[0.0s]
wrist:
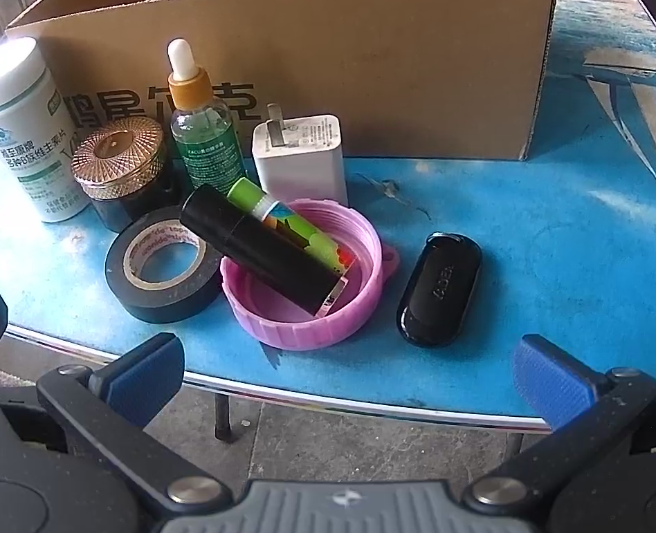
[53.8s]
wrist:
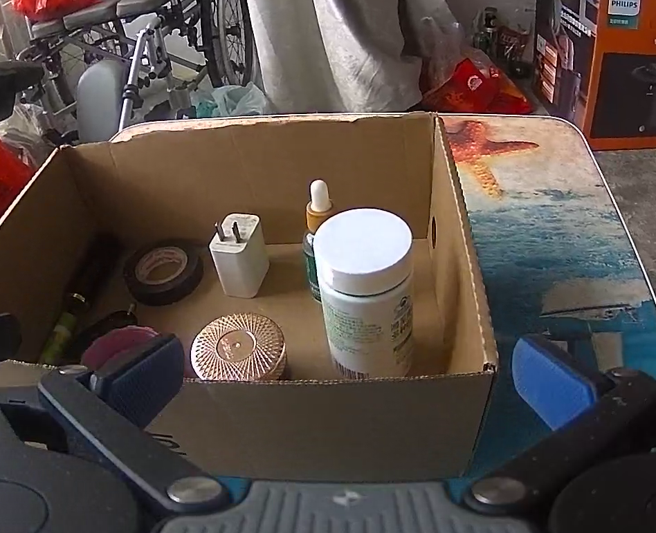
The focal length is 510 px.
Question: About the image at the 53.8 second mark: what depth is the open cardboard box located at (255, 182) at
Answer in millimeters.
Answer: The open cardboard box located at (255, 182) appears at a camera distance of 413 mm.

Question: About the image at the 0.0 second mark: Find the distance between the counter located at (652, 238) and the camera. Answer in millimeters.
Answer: The counter located at (652, 238) lies at roughly 253 mm from the camera.

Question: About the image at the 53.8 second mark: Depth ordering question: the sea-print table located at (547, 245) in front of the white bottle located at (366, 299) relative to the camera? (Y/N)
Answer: N.

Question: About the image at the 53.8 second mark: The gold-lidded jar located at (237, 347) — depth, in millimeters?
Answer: From the lens, the gold-lidded jar located at (237, 347) is about 318 mm away.

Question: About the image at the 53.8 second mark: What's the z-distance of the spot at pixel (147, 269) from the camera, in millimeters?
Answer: The distance between the lens and the spot at pixel (147, 269) is 433 mm.

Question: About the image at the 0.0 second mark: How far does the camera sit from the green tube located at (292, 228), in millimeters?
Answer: The camera is separated from the green tube located at (292, 228) by 241 mm.

